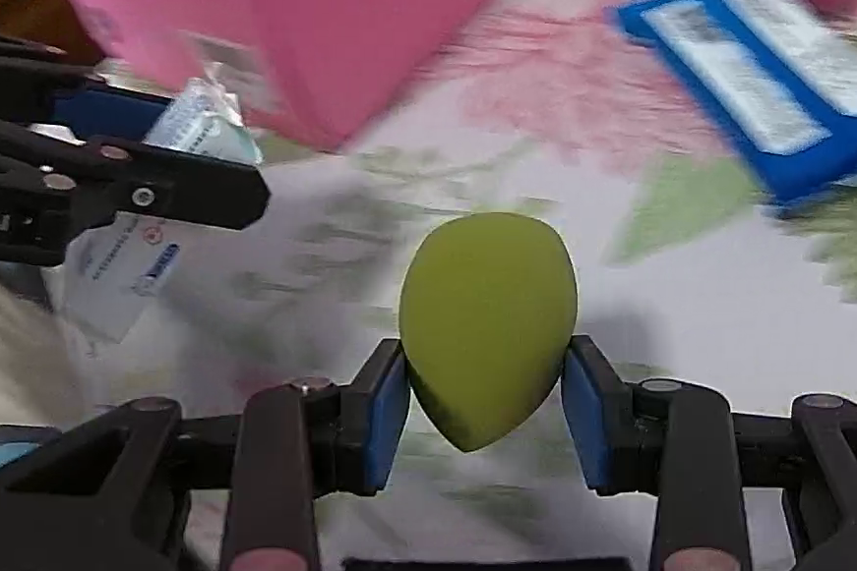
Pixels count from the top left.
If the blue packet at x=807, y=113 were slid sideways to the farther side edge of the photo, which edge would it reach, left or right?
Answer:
Left.
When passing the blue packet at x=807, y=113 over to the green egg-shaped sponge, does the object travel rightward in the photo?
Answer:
No.
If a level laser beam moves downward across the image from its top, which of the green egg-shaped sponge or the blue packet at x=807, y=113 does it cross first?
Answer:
The blue packet.
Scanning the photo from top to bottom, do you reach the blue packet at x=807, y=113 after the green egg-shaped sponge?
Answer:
No.
